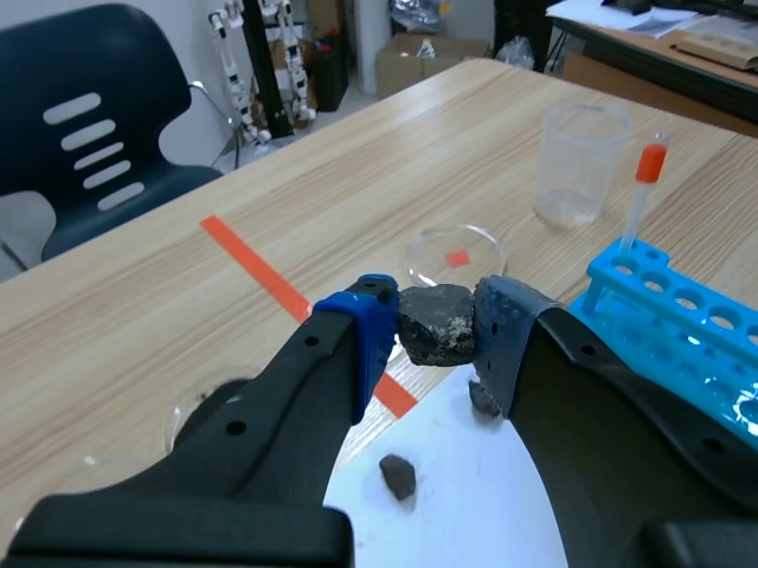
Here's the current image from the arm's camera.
open gripper how much for the dark grey mineral at pixel 435,322 (inches)? Just the number. Answer: 0.9
Where along the depth axis is the dark grey mineral at pixel 435,322, counting from the camera (inches)? Just the number. Answer: 5.3
